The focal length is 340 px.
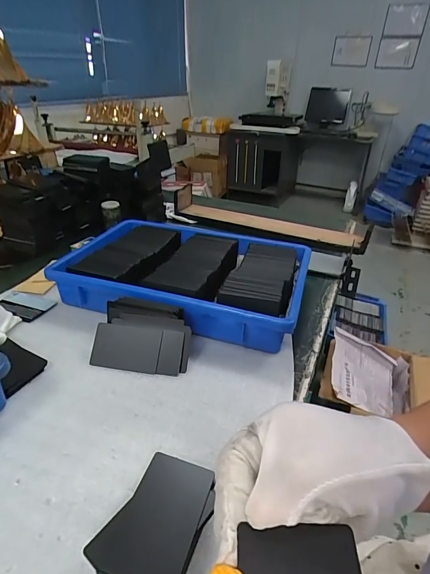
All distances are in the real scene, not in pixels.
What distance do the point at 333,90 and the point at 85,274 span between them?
8.458ft

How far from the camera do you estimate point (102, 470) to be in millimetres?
314

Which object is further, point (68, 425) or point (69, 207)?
point (69, 207)

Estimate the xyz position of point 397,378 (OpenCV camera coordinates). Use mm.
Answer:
(666, 335, 1253)

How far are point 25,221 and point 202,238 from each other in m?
0.315

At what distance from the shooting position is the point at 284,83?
2.283 meters

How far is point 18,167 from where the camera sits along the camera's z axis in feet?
2.769

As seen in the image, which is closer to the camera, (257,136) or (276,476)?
(276,476)

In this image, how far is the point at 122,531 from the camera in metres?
0.244

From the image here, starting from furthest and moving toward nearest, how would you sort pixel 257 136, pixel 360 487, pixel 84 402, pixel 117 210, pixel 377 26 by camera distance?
pixel 257 136, pixel 377 26, pixel 117 210, pixel 84 402, pixel 360 487

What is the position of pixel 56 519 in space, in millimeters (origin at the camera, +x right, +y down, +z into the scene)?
(-129, 188, 279)

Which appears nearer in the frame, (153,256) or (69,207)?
(153,256)

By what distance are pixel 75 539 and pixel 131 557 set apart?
0.066m

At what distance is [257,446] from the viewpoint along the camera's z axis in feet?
0.582

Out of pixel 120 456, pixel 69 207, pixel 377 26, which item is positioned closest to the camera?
pixel 120 456

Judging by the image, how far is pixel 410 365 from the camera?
1.187m

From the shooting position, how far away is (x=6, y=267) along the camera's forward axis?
621 mm

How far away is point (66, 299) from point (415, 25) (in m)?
2.500

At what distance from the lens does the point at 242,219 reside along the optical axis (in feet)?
2.713

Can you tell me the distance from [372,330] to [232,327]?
119.3cm

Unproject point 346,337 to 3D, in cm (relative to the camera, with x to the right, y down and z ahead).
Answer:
(47.7, 18.1, 124.3)

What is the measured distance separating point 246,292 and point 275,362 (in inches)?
4.05

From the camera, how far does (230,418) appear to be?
365 millimetres
